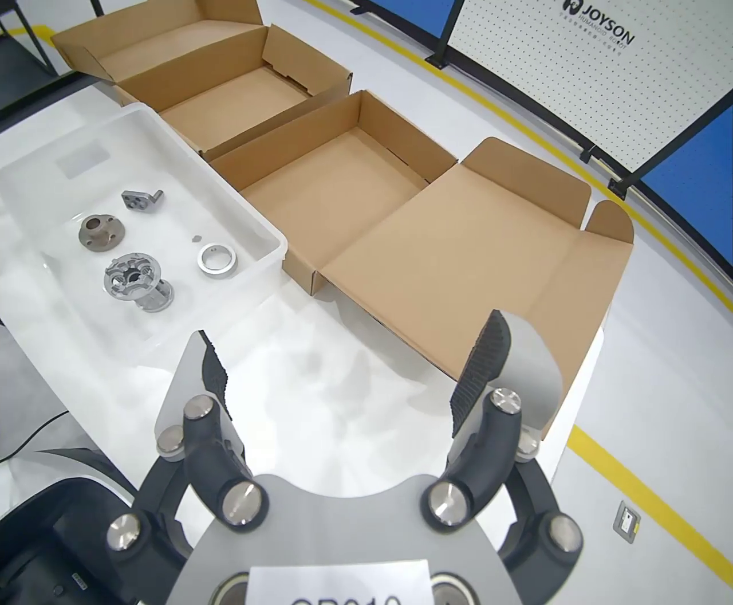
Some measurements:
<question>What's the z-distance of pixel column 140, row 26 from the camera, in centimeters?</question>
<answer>50 centimeters.</answer>
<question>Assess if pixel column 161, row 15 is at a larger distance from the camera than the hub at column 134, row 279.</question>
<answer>Yes.</answer>
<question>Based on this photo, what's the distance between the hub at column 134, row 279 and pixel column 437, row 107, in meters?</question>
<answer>1.66 meters.</answer>
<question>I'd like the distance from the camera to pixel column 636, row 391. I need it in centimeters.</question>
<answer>109 centimeters.</answer>
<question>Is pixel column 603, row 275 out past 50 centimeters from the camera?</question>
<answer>No.</answer>
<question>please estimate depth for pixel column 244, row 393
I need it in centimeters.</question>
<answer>31 centimeters.</answer>
